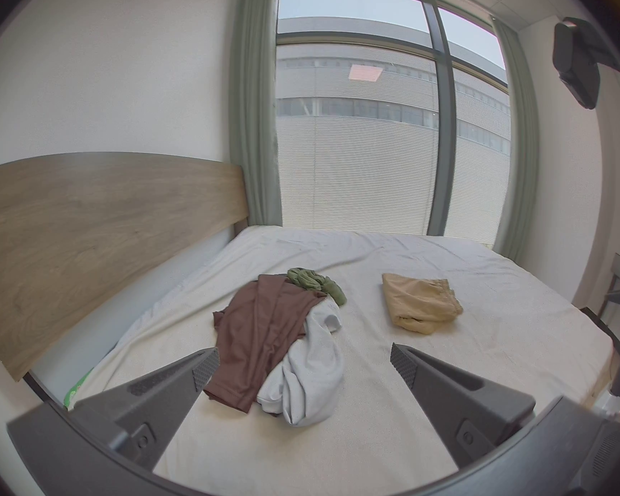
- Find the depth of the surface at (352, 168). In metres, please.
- ~1.416 metres.
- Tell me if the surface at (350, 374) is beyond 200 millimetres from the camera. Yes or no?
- Yes.
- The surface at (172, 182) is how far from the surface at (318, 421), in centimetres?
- ~86.6 centimetres.
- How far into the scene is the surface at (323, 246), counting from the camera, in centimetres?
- ~104.5 centimetres.
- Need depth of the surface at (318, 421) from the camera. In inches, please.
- ~9.2 inches.
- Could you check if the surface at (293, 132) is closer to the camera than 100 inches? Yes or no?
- Yes.
